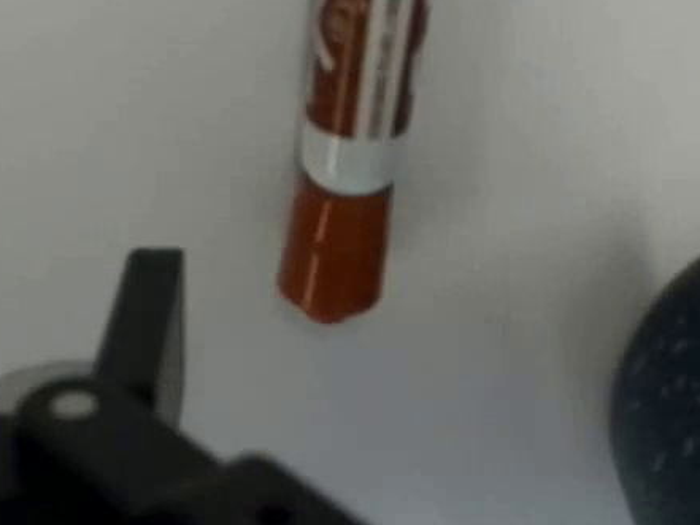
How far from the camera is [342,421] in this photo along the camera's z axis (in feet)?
0.767

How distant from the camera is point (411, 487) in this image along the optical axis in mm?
246

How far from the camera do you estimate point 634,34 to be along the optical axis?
189mm

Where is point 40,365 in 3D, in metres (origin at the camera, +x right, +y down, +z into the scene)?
(-0.058, 0.019, 0.218)

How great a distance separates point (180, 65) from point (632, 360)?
0.101 m

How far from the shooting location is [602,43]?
0.189 metres

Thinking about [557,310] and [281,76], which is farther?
[557,310]

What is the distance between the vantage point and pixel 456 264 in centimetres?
21.3

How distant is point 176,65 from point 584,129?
0.227 ft

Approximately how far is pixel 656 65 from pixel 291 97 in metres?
0.060

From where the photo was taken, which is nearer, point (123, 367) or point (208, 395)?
point (123, 367)

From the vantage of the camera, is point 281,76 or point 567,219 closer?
point 281,76

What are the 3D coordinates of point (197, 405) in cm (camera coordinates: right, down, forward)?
(-3.0, 2.8, 22.9)

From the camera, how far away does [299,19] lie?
0.601 ft

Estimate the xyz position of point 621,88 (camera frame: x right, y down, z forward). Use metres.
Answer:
(0.045, -0.029, 0.194)

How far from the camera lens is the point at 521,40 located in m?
0.188

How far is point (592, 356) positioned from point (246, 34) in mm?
94

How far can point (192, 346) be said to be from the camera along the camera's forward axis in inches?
8.69

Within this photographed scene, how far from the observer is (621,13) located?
0.611 ft

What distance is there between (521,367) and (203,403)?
0.062 meters

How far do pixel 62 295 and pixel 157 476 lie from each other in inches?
4.57

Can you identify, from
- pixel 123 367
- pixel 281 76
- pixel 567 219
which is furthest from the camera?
pixel 567 219

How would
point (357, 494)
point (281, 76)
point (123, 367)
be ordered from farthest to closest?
1. point (357, 494)
2. point (281, 76)
3. point (123, 367)
